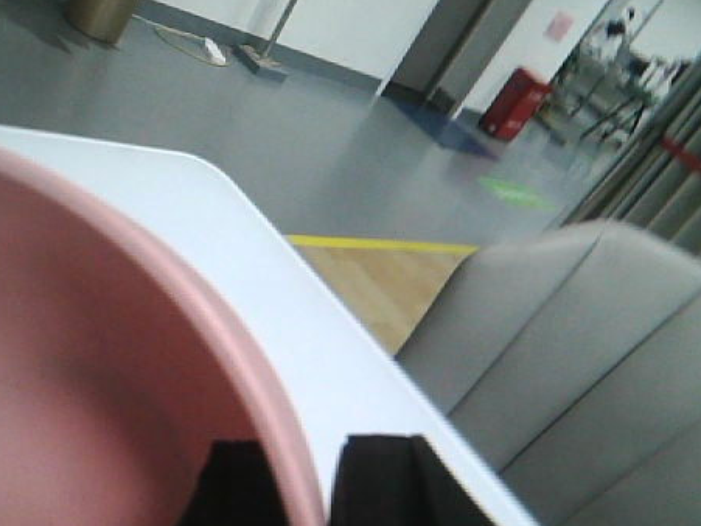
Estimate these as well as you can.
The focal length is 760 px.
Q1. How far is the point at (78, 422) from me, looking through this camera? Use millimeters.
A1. 153 millimeters

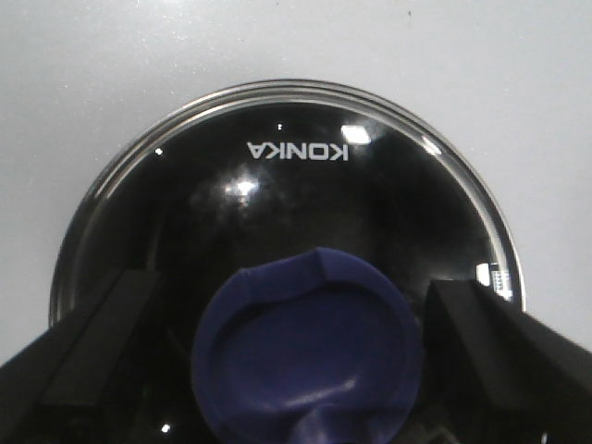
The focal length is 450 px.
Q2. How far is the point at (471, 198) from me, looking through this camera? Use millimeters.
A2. 168 millimeters

